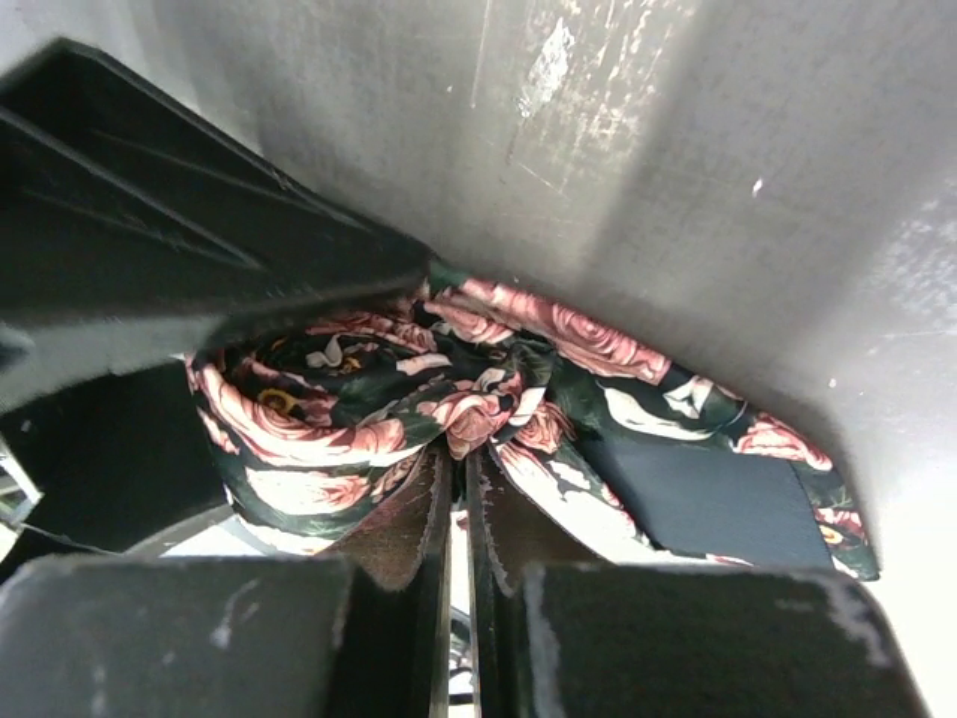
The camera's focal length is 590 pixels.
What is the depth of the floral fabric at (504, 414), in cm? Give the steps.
Physical span ≈ 12.0 cm
Endpoints: (196, 400), (789, 427)
Apparent span = √((789 − 196)² + (427 − 400)²) = 594 px
Distance = focal length × physical span / apparent span = 590 × 12.0 / 594 = 11.9 cm
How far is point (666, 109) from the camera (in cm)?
8.8
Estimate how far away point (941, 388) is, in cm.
10.0
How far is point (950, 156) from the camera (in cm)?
7.6
